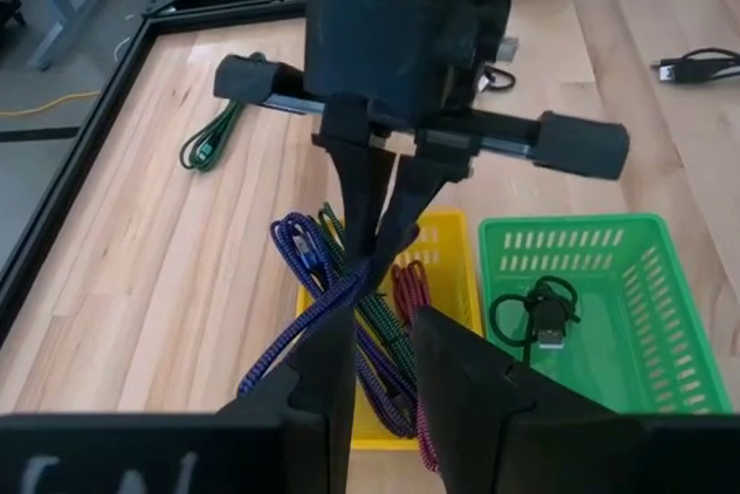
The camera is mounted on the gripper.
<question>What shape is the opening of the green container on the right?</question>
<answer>Roughly rectangular with rounded corners</answer>
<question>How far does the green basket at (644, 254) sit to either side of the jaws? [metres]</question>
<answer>0.182 m right.</answer>
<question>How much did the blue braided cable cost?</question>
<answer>I can't tell what the blue cable cost from a photo.</answer>
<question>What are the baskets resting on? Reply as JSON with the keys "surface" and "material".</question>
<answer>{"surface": "tabletop", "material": "wood"}</answer>
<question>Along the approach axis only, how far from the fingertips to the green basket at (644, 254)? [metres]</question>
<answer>About 0.170 m.</answer>
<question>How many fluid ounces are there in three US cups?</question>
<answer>Three US cups equal 24 US fluid ounces.</answer>
